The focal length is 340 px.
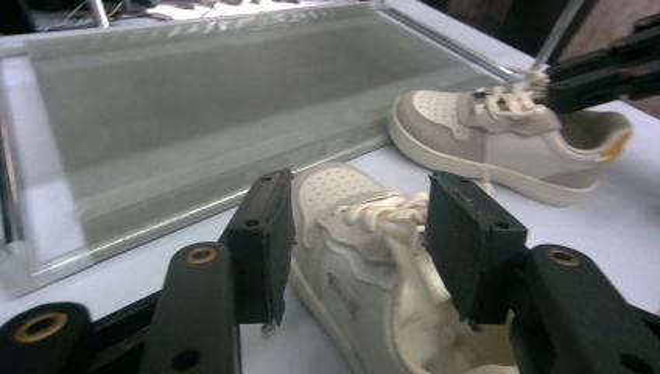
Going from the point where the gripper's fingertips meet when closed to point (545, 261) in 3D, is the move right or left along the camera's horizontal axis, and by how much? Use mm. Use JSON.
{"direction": "right", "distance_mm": 34}

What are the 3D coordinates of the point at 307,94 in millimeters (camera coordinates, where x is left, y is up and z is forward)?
(22, 88, 321)

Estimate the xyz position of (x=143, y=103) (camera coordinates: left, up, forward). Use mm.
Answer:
(154, 69, 278)

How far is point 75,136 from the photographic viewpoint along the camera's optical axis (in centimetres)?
24.2

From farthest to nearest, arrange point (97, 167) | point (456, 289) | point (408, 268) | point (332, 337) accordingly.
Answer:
1. point (97, 167)
2. point (332, 337)
3. point (408, 268)
4. point (456, 289)

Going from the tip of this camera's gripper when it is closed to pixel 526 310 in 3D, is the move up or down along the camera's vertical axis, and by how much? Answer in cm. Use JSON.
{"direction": "down", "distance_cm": 1.8}

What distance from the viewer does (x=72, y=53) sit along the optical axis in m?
0.32

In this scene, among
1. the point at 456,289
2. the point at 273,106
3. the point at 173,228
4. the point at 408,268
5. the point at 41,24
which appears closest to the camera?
the point at 456,289

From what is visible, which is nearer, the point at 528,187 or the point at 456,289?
the point at 456,289

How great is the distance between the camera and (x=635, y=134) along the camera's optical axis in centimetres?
35.5

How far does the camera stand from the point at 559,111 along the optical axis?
9.21 inches

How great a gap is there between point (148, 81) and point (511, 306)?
1.072ft

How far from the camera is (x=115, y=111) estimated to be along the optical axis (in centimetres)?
26.6

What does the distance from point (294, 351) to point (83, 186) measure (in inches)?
6.59

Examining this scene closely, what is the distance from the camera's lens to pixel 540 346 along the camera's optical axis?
65 millimetres

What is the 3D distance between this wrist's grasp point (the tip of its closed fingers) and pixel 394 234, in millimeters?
17

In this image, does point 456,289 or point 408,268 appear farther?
point 408,268

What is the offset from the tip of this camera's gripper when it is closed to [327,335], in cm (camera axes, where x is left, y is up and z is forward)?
(1.1, -6.7, 5.5)

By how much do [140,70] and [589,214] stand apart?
1.318ft

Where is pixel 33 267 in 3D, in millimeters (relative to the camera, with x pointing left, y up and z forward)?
(148, -40, 167)

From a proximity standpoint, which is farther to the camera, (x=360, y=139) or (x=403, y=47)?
(x=403, y=47)

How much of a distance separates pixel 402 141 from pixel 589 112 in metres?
0.14

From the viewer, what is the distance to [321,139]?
275 mm

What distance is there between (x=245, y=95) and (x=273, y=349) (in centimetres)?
22.2

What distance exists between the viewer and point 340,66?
1.216ft

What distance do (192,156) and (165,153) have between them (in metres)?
0.02

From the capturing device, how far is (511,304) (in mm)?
76
